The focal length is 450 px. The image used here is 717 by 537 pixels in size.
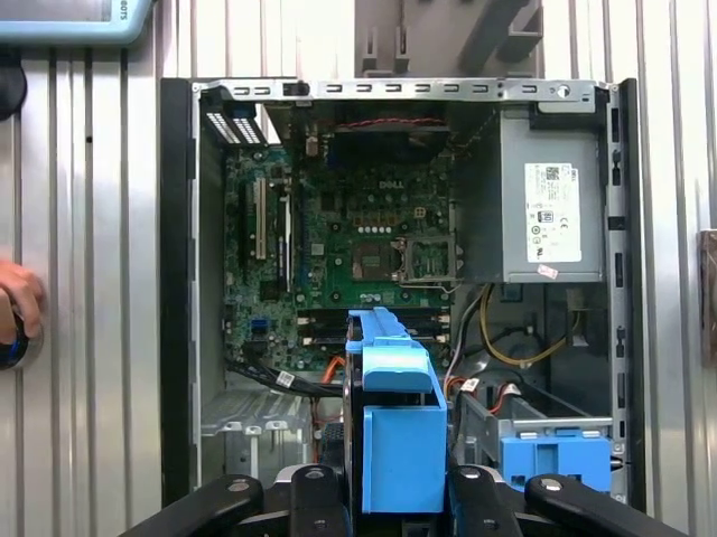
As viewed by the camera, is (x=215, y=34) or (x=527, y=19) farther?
(x=215, y=34)

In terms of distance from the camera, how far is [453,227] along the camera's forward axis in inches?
19.33

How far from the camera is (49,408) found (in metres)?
0.491

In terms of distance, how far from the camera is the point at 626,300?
335mm

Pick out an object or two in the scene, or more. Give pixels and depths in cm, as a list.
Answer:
- bare blue bracket [553,461]: 33.1 cm

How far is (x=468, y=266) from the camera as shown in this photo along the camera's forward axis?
1.444 ft

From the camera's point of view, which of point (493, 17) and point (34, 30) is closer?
point (493, 17)

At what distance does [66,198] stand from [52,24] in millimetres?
186

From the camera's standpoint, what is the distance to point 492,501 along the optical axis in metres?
0.097

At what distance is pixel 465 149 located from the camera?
17.68 inches

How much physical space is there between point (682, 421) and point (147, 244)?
644 millimetres

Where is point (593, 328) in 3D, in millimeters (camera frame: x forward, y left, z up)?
(345, -186, -43)

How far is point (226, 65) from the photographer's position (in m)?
0.506

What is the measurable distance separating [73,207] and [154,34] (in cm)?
21.9

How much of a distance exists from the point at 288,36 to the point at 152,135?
0.632 ft

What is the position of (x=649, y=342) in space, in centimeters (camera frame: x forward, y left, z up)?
(50.6, -33.8, -8.0)

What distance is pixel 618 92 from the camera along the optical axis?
340 mm

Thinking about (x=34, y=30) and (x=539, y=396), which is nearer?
(x=539, y=396)
